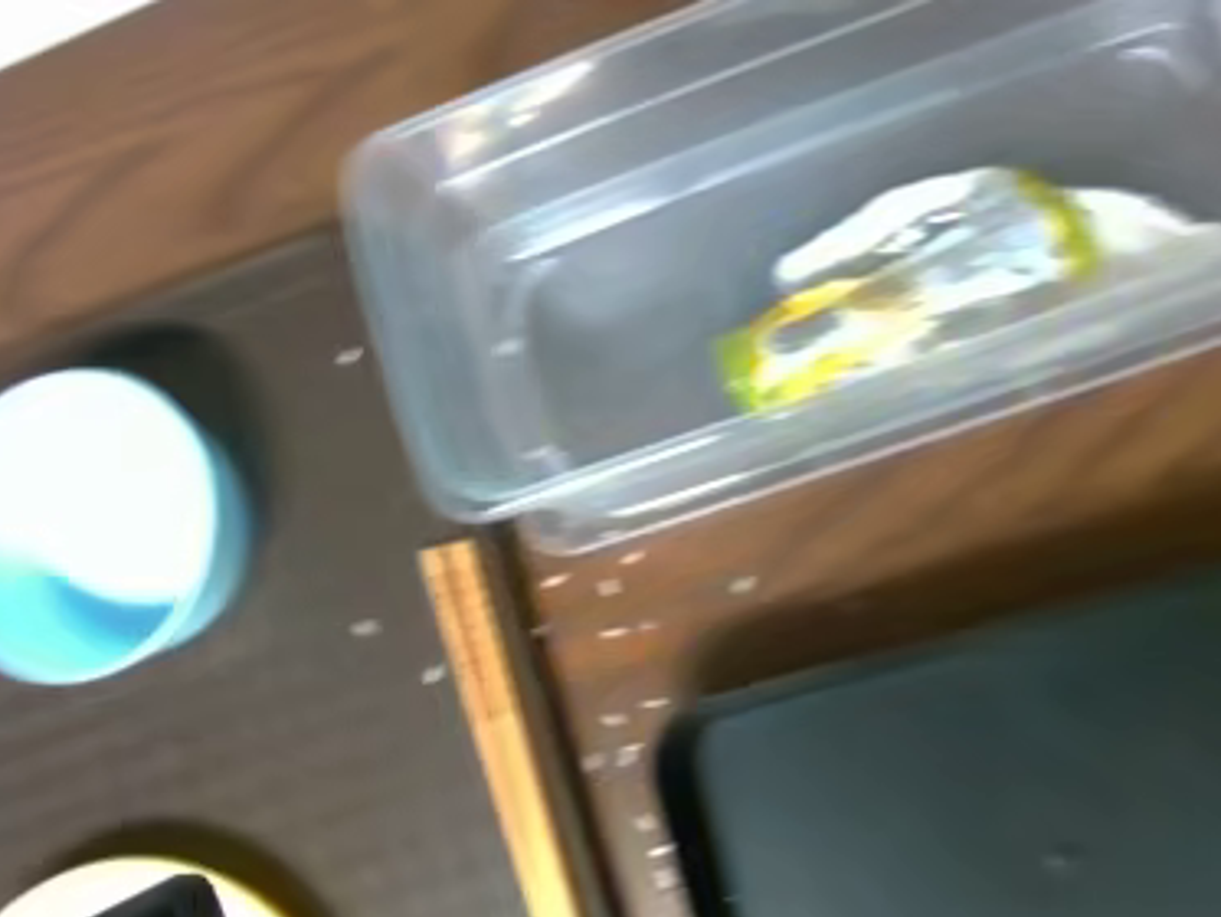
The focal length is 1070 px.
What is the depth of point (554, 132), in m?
0.366
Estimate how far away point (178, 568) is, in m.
0.442
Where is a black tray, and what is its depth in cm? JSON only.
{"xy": [1006, 820], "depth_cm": 39.5}
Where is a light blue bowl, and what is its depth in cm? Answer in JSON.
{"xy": [83, 519], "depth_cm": 44.6}
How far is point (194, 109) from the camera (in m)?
0.460
